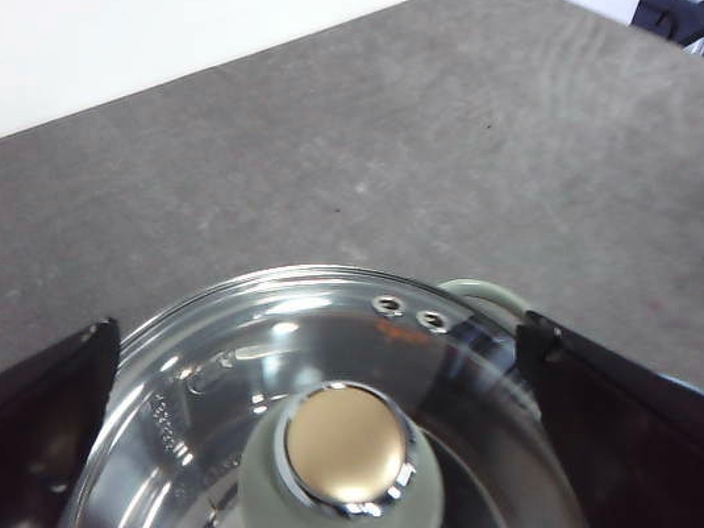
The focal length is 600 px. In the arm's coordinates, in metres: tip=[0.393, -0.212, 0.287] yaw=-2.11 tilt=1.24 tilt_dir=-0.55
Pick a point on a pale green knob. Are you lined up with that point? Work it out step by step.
Pale green knob: pixel (344, 448)
Spot straight below the gripper: (316, 510)
Offset right in the picture ≈ 0.009 m
Offset up in the picture ≈ 0.018 m
Picture right, in the arm's axes = (cos(yaw), sin(yaw)) = (cos(-2.11), sin(-2.11)) = (-0.513, -0.858)
Picture up, in the arm's axes = (-sin(yaw), cos(yaw)) = (0.858, -0.513)
Move = offset right × picture right + offset up × picture up = 0.009 × (-0.513, -0.858) + 0.018 × (0.858, -0.513) = (0.011, -0.017) m
Target = tip + move = (0.393, -0.212) + (0.011, -0.017) = (0.404, -0.229) m
Length of the move = √(0.011² + (-0.017)²) = 0.02025 m
Lined up (within 0.02 m)? 0.02025 ≥ 0.02, so no
